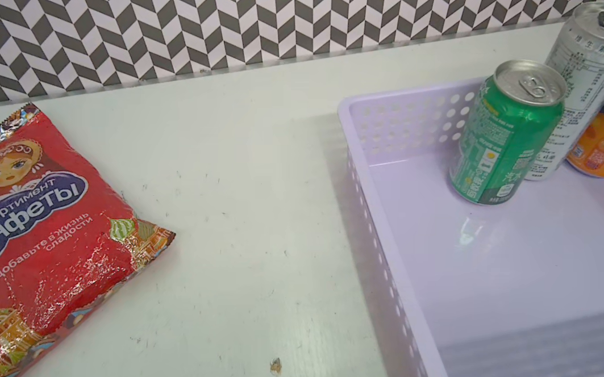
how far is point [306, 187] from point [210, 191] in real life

Approx. 10.2 centimeters

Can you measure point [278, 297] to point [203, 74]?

Approx. 35.1 centimeters

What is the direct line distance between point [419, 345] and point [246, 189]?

Approx. 23.2 centimeters

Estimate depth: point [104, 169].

Approx. 42.7 centimeters

